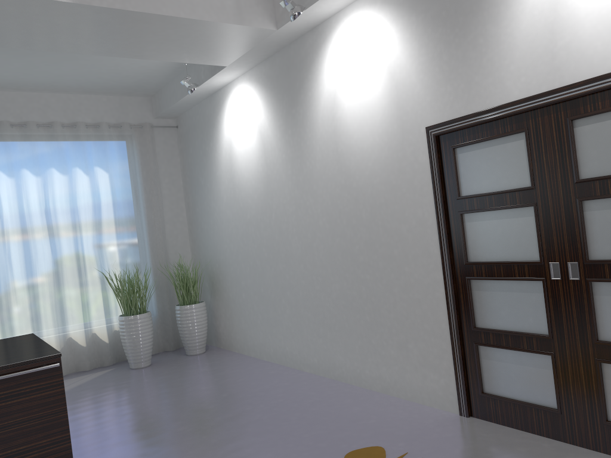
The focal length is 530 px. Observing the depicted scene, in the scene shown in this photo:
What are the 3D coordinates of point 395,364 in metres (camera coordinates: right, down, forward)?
(0.73, 1.09, 4.26)

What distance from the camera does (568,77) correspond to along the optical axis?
2.89 m

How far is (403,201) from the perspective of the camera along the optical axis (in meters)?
4.00

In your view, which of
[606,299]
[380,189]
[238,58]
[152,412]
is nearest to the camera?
[606,299]

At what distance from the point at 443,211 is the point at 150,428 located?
285cm

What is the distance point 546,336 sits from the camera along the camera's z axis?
3173 mm

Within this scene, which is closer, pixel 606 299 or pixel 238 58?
pixel 606 299

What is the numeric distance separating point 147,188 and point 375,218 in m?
3.99

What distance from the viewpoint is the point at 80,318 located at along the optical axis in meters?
6.55

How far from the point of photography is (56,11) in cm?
378

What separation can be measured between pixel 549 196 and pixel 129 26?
3338 mm

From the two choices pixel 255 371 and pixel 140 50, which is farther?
pixel 255 371

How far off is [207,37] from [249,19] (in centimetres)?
42

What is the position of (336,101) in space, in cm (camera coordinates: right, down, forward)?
(27, -109, 453)

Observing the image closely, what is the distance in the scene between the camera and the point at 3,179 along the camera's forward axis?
20.4 feet

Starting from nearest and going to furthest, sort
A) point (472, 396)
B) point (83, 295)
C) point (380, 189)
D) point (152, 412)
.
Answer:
point (472, 396) < point (380, 189) < point (152, 412) < point (83, 295)

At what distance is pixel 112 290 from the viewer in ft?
22.4

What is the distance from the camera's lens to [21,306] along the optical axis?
6.22m

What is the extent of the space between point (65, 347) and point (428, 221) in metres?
4.89

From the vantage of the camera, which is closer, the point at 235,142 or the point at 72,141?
the point at 235,142

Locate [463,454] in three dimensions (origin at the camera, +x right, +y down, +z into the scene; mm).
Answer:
(942, 1345, 3160)

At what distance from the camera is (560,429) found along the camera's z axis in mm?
3162

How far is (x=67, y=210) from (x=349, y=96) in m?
4.04
